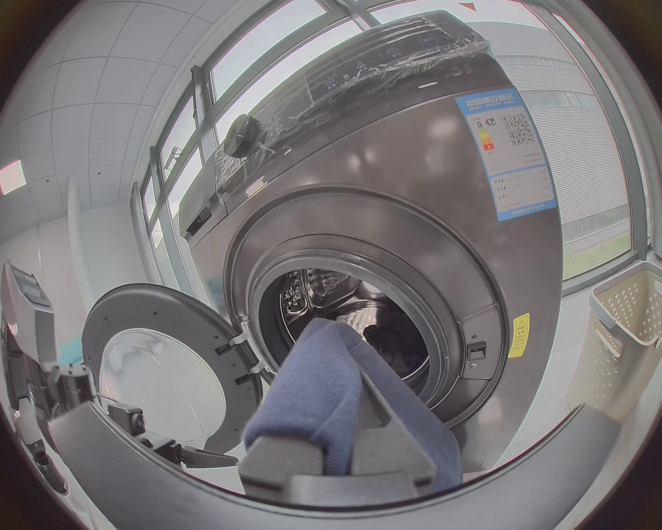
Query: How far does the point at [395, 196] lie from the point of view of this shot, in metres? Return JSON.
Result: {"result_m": 0.147}
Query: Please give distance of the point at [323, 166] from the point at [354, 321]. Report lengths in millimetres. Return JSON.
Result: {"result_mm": 497}
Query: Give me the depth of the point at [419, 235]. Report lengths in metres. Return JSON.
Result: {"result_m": 0.152}
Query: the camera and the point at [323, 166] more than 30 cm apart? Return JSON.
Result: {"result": false}
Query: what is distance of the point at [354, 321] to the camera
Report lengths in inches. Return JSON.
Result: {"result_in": 22.2}
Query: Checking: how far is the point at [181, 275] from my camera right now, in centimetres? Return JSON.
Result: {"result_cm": 202.2}
